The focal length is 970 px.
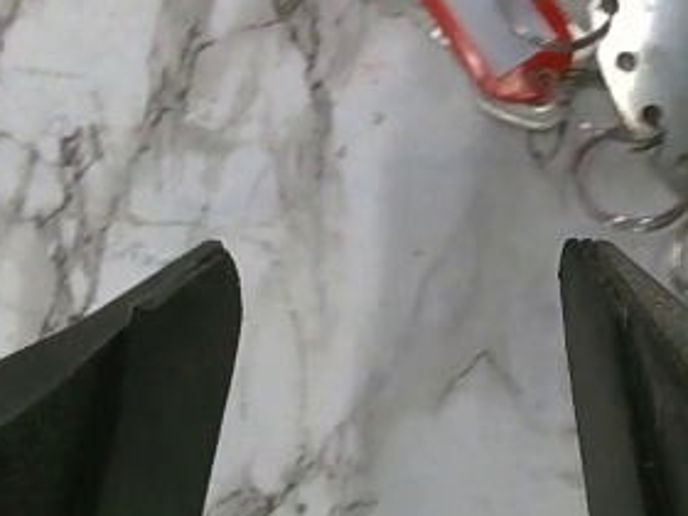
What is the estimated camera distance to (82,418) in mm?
90

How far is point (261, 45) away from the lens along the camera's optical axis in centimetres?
20.8

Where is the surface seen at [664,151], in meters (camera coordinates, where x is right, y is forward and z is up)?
(0.062, 0.180, 0.020)

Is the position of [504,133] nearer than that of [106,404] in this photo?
No

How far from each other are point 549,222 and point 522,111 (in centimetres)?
2.3

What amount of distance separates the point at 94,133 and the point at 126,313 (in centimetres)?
12.3

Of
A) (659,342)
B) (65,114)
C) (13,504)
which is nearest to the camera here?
(13,504)

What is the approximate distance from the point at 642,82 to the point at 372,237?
6.4 cm

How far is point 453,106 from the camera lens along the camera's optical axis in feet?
0.638

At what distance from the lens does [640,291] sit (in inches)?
4.55

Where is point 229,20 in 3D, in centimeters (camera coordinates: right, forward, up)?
(-2.5, 21.0, 5.2)

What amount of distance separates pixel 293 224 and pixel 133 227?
0.130 ft

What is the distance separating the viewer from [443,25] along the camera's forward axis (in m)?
0.191

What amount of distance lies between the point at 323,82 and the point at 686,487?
14.1cm

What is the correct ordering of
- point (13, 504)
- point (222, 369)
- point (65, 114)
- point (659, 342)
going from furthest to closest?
point (65, 114) > point (222, 369) > point (659, 342) > point (13, 504)

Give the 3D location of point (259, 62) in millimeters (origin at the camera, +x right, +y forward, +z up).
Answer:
(-18, 209, 43)

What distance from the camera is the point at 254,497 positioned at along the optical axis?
0.225 m

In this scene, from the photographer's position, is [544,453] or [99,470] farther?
[544,453]

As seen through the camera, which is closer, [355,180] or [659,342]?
[659,342]

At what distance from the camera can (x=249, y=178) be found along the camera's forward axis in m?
0.214

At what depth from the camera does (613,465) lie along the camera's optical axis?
0.111 m

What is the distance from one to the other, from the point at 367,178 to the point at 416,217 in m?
0.013

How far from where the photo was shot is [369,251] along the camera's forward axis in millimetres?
206
